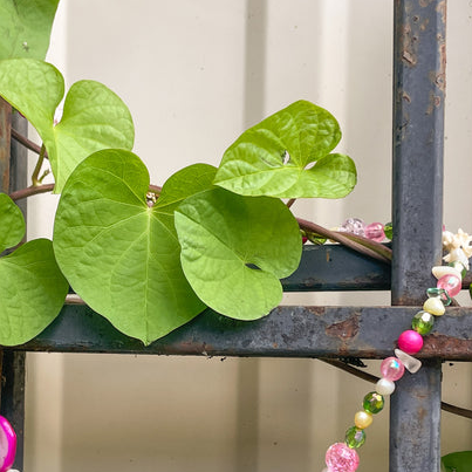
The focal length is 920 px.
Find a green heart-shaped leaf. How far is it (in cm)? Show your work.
Position in the image: (127, 244)
Edge pixels: (103, 152), (152, 340)
Size in pixels = sqrt((152 - 103)^2 + (340 - 152)^2) = 194 px
Physical size ≈ 6.5 cm
Distance = focal length * physical size / size in pixels = 920 * 6.5 / 194 = 30.8 cm
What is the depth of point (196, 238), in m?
0.304
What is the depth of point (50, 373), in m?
0.428
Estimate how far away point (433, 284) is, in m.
0.315
